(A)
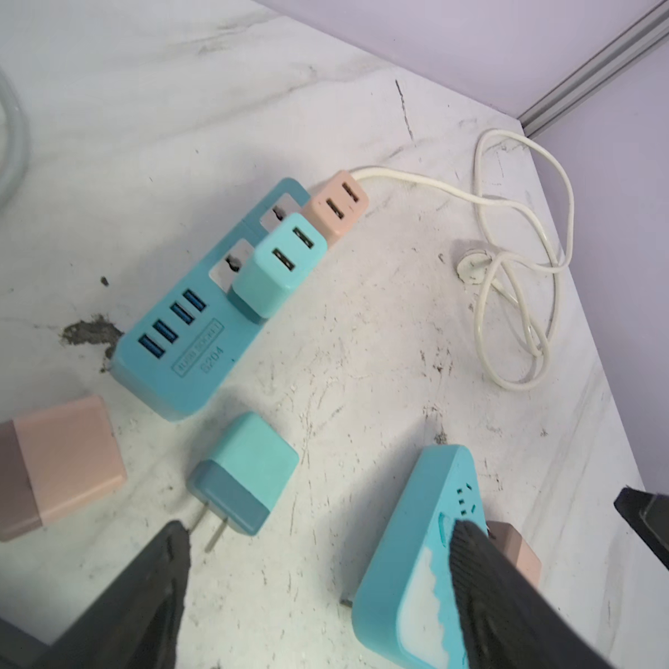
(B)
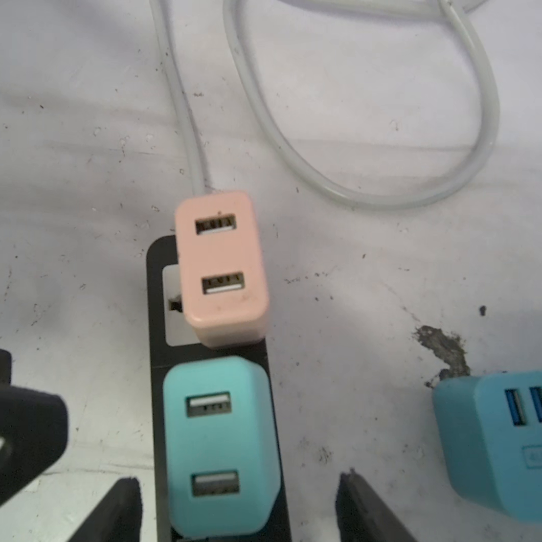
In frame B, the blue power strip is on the right.
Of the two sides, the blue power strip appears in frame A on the left.
